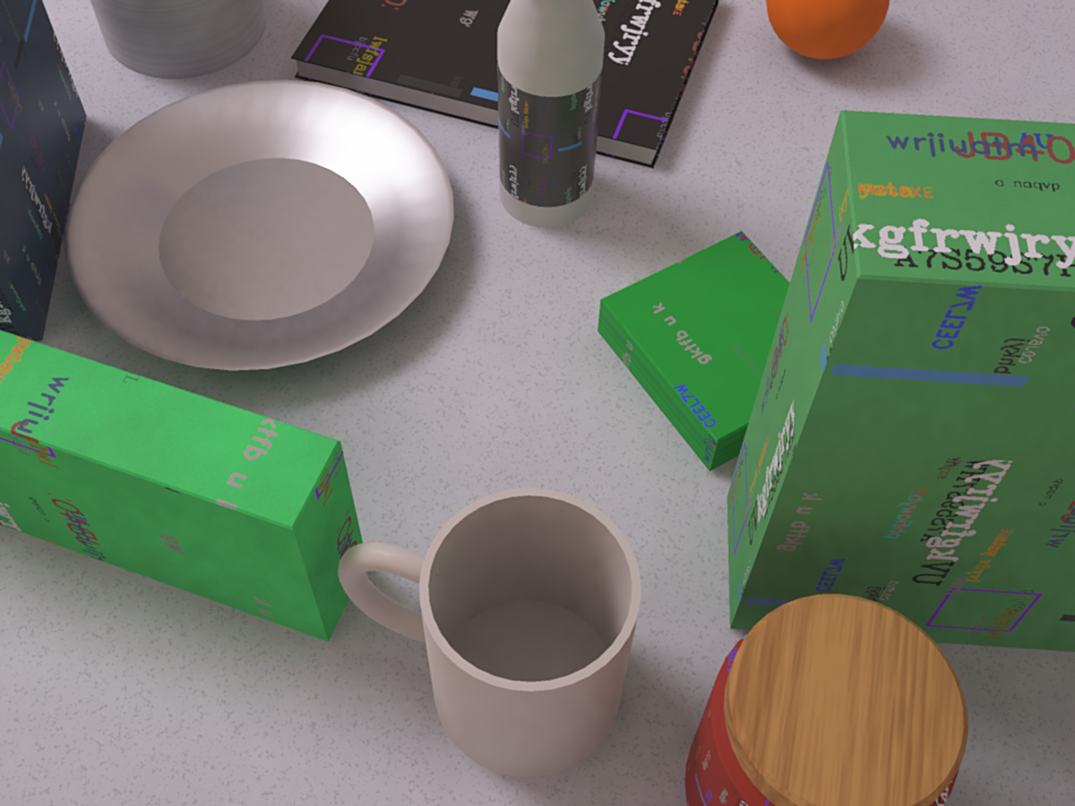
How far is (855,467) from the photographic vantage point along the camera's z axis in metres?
0.39

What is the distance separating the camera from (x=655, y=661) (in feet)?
1.61

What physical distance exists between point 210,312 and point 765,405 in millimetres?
271

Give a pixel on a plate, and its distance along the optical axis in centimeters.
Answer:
(259, 225), 60.5 centimeters

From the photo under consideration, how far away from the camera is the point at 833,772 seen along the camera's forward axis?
0.37 metres

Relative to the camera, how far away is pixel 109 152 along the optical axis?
0.61 metres

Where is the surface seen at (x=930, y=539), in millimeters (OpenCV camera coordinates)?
(134, 47, 424)

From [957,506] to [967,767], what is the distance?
0.12 meters

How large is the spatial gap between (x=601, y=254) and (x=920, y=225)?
0.29 metres

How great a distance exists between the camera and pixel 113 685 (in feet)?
1.58

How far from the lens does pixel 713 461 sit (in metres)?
0.53

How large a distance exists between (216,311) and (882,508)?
12.60 inches

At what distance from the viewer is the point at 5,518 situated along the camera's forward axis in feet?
1.67

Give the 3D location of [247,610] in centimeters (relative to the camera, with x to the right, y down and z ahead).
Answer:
(-11.5, 8.2, 49.4)

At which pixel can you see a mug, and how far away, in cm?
(516, 621), 49.4 cm

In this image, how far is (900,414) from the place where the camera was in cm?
36.2

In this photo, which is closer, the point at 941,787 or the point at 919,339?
the point at 919,339

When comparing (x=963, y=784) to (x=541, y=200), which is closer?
(x=963, y=784)

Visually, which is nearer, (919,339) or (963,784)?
(919,339)
